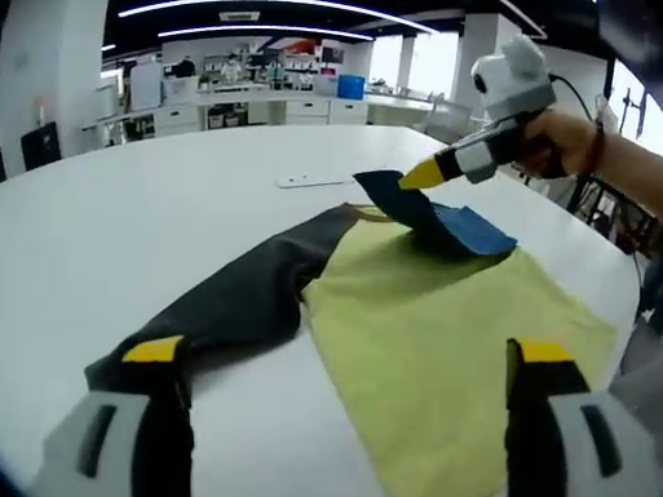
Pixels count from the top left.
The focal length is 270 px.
Question: I'd like the distance from the camera to pixel <385, 103>.
Answer: 2.55 m.

Question: Along the viewing direction, how far away is the thin white strip at <315, 181>?
Answer: 0.54 m.

Question: Can you see whether pixel <419, 174> or pixel <379, 106> is farther from the camera?
Answer: Pixel <379, 106>.

Question: Not the pixel distance, the real one: how far is the thin white strip at <315, 181> from pixel <172, 39>?
Answer: 6.83 m.

Question: Taking 12 m as the threshold, is pixel <306, 41> beyond it from the camera? Write 1 for yes and 0 for no.
Answer: 0

Question: Give me the range from the camera to pixel <189, 103>.
Answer: 1.81 m.

Question: Measure how far pixel <306, 41> and pixel <385, 103> are from each other.
Answer: 4.31 m.

Question: Calculate the distance from pixel <189, 103> to pixel <379, 106>.
Answer: 1.84 m.

